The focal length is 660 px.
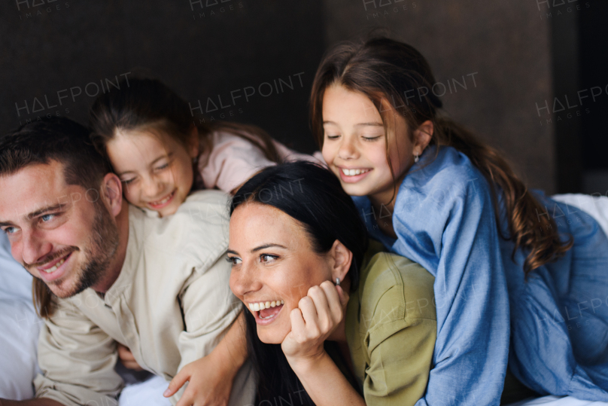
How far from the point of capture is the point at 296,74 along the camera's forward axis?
11.3 feet

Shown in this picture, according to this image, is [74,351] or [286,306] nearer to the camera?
[286,306]

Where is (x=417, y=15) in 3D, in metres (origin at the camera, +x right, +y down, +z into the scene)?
(0.60, -0.99, 3.39)

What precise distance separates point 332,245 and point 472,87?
220cm

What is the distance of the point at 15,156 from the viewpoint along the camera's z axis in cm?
138

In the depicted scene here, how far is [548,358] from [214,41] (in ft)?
6.93

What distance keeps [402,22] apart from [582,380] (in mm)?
2456

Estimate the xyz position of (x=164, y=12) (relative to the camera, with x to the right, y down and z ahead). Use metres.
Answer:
(-0.58, -0.80, 2.76)

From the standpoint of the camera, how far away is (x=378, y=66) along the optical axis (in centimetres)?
146

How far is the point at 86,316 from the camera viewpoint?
5.24 feet

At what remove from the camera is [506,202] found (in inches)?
58.3

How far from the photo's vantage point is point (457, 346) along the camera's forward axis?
1241mm

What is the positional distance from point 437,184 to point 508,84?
1989mm

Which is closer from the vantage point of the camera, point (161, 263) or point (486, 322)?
point (486, 322)

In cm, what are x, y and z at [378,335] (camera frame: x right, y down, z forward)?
(14, 25, 127)

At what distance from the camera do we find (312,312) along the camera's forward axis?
1.22m

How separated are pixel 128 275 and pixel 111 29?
1376mm

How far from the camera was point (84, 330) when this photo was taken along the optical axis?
5.30 ft

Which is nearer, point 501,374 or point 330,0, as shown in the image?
point 501,374

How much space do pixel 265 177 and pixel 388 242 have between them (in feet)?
1.26

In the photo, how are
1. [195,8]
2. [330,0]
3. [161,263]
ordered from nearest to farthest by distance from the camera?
[161,263] → [195,8] → [330,0]

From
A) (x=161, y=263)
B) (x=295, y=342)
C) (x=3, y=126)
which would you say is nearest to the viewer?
(x=295, y=342)

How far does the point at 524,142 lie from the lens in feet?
10.2
